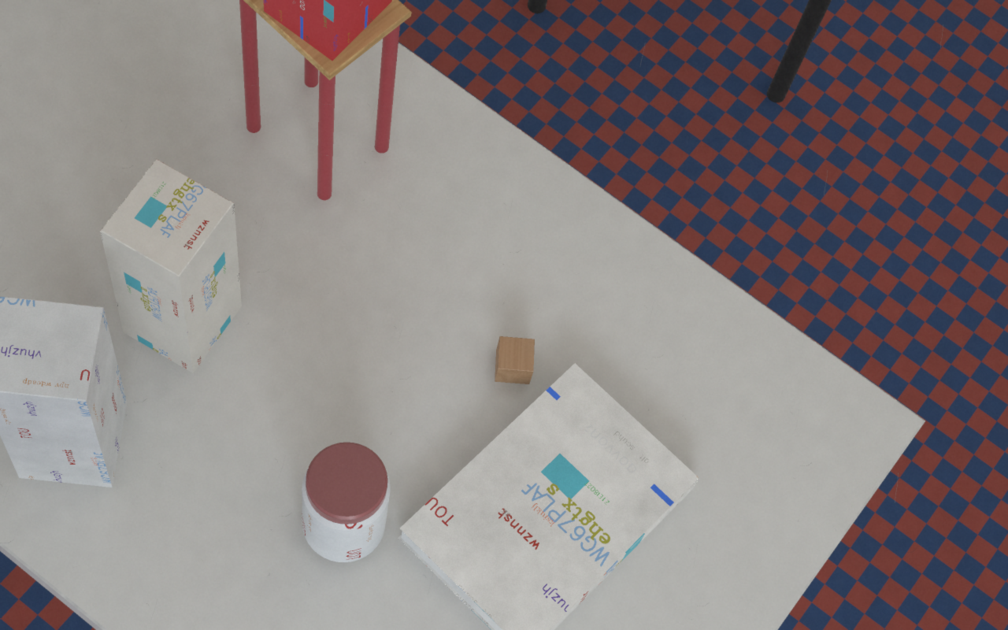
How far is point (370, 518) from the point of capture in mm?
1341

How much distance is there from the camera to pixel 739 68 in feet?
8.685

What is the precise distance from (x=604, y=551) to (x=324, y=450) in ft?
0.807

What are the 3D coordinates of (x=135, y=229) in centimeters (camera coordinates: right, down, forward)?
(-27.3, -6.3, 131.4)

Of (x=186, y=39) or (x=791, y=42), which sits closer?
(x=186, y=39)

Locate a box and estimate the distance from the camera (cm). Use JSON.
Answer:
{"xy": [174, 264], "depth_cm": 130.5}

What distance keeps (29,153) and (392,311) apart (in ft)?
1.134

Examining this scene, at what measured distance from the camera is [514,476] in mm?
1439

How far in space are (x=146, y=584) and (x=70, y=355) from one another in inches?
8.99

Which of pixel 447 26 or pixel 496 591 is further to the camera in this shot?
pixel 447 26

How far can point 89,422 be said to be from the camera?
129.2 cm

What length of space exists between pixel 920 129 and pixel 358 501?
1553mm

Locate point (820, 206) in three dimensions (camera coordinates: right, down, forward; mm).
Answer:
(457, -156, 2565)

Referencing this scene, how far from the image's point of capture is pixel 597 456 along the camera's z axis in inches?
57.21

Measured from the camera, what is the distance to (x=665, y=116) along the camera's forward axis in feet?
8.529

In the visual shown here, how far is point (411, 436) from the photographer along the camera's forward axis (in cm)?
147.2

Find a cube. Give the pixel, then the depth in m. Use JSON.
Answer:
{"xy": [514, 360], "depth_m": 1.477}

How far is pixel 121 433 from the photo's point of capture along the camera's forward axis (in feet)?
4.744

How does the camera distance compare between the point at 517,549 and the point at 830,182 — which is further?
the point at 830,182
